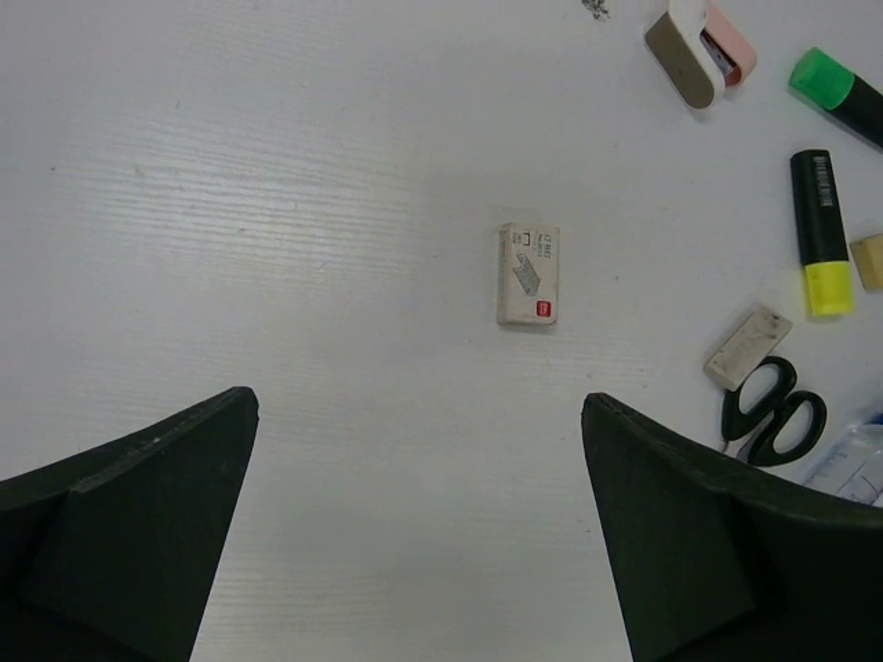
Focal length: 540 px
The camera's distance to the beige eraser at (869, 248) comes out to 0.339 m.
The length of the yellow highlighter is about 0.104 m.
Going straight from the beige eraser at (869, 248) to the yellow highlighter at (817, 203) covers 0.049 m.
